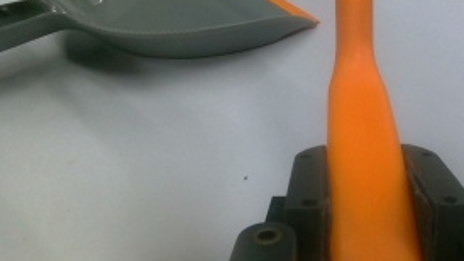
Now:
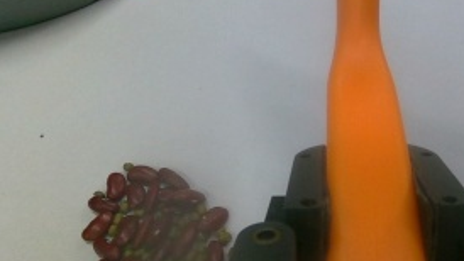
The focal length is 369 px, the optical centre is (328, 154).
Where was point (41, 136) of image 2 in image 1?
[245, 178]
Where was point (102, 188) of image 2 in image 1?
hidden
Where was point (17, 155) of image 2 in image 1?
[222, 194]
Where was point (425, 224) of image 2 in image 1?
on the gripper
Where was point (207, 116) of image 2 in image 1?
hidden
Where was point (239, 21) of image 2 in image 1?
[426, 86]
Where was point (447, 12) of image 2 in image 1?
out of view
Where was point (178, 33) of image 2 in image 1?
hidden
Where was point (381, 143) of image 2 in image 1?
moved
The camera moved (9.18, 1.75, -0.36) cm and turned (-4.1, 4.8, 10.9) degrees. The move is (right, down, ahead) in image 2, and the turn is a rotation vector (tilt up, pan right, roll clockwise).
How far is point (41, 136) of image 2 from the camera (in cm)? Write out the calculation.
In image 1: (245, 178)
Lens distortion: small
With the camera's turn undone = (245, 178) rotated by (4.1, -4.8, -10.9) degrees = (216, 170)
Disparity in x = 216 - 41 = 175 px
Pixels from centre = 216 - 328 = -112 px
Depth = (focal length * move right - pixels from centre * move ahead) / disparity = (369 * 9.18 - (-112) * (-0.36)) / 175 = (3387.42 - 40.32) / 175 = 3347.1 / 175 = 19.1 cm
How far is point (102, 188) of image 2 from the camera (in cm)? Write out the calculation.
In image 1: hidden, so can't triangulate
Depth by eye: about 17.0 cm
